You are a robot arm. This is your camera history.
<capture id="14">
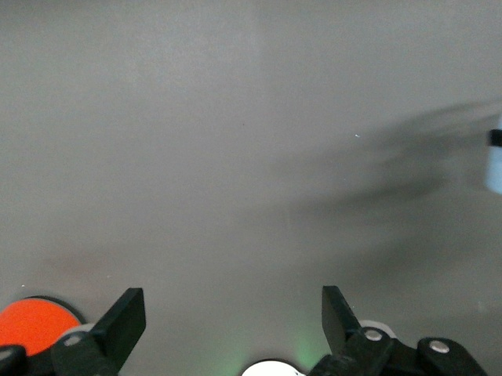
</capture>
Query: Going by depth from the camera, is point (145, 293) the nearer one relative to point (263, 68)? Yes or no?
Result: No
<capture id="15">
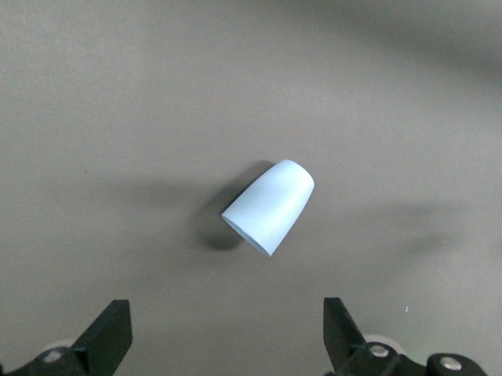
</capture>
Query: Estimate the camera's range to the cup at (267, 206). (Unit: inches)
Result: 14.7 in
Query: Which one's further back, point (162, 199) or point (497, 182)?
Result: Point (497, 182)
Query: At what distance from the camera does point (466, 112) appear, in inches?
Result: 22.1 in
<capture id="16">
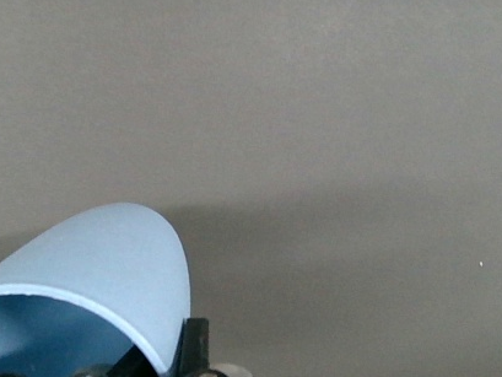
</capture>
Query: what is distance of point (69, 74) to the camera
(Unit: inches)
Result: 10.8 in
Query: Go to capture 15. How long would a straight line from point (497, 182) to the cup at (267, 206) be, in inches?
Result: 21.1 in
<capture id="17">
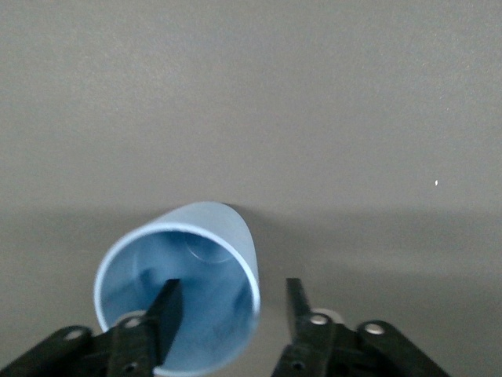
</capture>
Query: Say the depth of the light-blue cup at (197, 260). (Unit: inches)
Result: 9.3 in
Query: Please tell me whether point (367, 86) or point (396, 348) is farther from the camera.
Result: Point (367, 86)
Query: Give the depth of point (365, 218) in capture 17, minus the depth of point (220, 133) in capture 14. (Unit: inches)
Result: -11.2 in
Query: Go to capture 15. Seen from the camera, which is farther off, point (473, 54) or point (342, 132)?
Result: Point (473, 54)
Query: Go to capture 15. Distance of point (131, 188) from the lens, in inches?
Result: 14.4 in
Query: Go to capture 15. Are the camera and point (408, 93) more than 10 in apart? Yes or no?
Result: Yes
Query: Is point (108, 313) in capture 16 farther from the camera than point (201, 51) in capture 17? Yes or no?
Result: No
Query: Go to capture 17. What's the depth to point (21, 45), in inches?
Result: 9.1 in
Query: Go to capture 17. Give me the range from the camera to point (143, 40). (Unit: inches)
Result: 8.8 in
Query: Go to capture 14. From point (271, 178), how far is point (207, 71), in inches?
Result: 8.1 in
